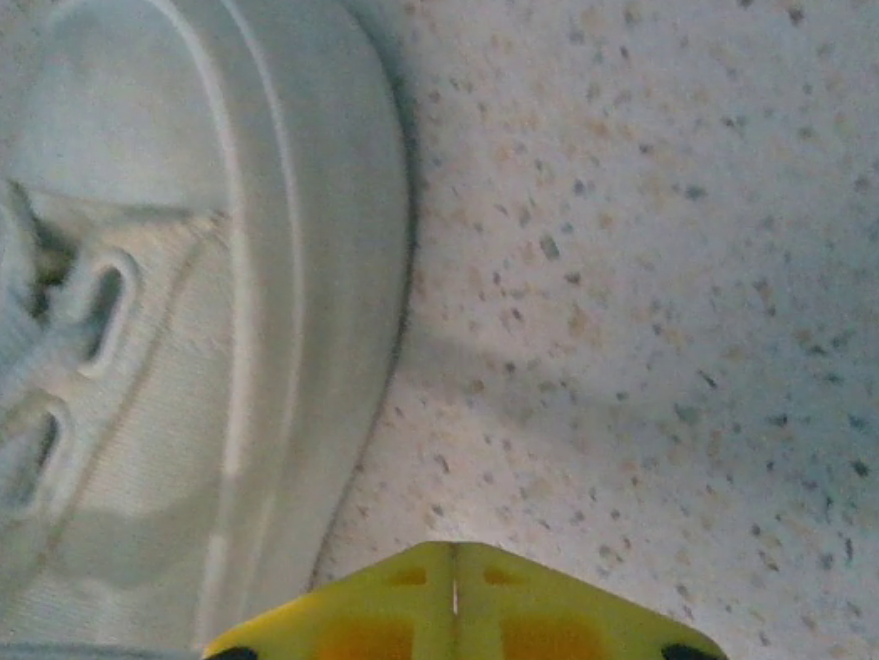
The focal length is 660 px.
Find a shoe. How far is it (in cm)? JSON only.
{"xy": [134, 484], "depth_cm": 11.6}
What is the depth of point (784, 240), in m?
0.11
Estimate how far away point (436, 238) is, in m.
0.14
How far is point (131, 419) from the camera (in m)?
0.12
